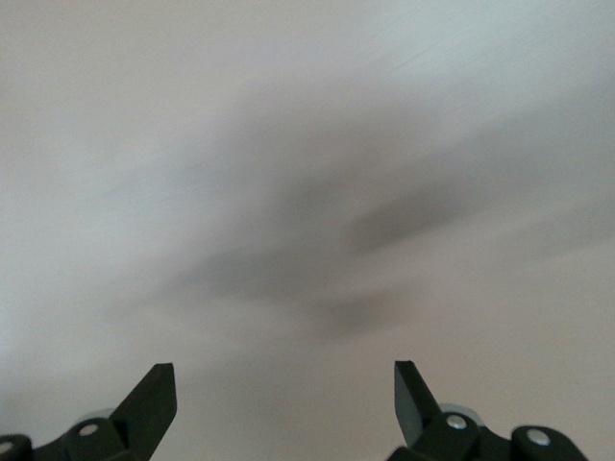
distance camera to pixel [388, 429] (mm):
280
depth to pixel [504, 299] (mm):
225
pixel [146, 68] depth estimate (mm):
214
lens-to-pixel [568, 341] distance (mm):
226
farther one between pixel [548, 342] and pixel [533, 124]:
pixel [548, 342]
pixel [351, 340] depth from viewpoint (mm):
258
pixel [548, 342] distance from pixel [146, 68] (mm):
293
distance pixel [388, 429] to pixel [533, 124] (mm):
231
